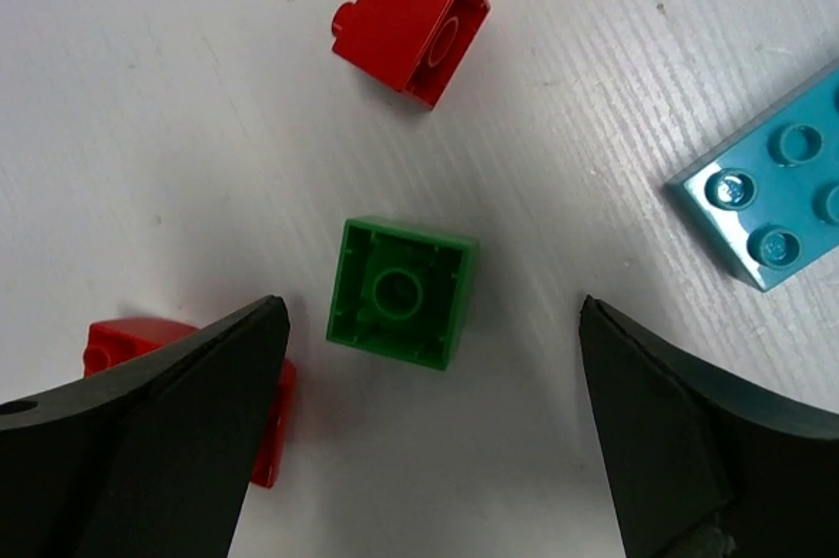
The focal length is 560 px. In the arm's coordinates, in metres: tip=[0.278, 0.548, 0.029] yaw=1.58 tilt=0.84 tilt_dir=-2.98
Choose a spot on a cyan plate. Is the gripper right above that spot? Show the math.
Cyan plate: at (814, 172)
Spot straight below the gripper: (432, 312)
Offset right in the image: about 0.087 m
Offset up in the image: about 0.035 m
Image right, in the arm's axes = (cos(yaw), sin(yaw)) = (cos(1.58), sin(1.58)) = (-0.009, 1.000)
Image up, in the arm's axes = (-sin(yaw), cos(yaw)) = (-1.000, -0.009)
Move = offset right * image right + offset up * image up = 0.087 * (-0.009, 1.000) + 0.035 * (-1.000, -0.009) = (-0.036, 0.087) m
Target = tip + move = (0.278, 0.548) + (-0.036, 0.087) = (0.242, 0.635) m
Length of the move = sqrt((-0.036)^2 + 0.087^2) = 0.094 m
Lined up (within 0.02 m)? 0.094 >= 0.02, so no
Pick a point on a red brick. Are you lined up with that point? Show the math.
Red brick: at (117, 343)
Spot straight below the gripper: (432, 312)
Offset right in the image: about -0.090 m
Offset up in the image: about -0.011 m
Image right, in the arm's axes = (cos(yaw), sin(yaw)) = (cos(1.58), sin(1.58)) = (-0.009, 1.000)
Image up, in the arm's axes = (-sin(yaw), cos(yaw)) = (-1.000, -0.009)
Move = offset right * image right + offset up * image up = -0.090 * (-0.009, 1.000) + (-0.011) * (-1.000, -0.009) = (0.012, -0.090) m
Target = tip + move = (0.278, 0.548) + (0.012, -0.090) = (0.290, 0.458) m
Length of the move = sqrt(0.012^2 + (-0.090)^2) = 0.091 m
Lined up (within 0.02 m)? 0.091 >= 0.02, so no
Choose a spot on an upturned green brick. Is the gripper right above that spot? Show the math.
Upturned green brick: at (400, 289)
Spot straight below the gripper: (432, 312)
Offset right in the image: about -0.007 m
Offset up in the image: about 0.006 m
Image right, in the arm's axes = (cos(yaw), sin(yaw)) = (cos(1.58), sin(1.58)) = (-0.009, 1.000)
Image up, in the arm's axes = (-sin(yaw), cos(yaw)) = (-1.000, -0.009)
Move = offset right * image right + offset up * image up = -0.007 * (-0.009, 1.000) + 0.006 * (-1.000, -0.009) = (-0.006, -0.007) m
Target = tip + move = (0.278, 0.548) + (-0.006, -0.007) = (0.272, 0.541) m
Length of the move = sqrt((-0.006)^2 + (-0.007)^2) = 0.009 m
Lined up (within 0.02 m)? 0.009 < 0.02, so yes
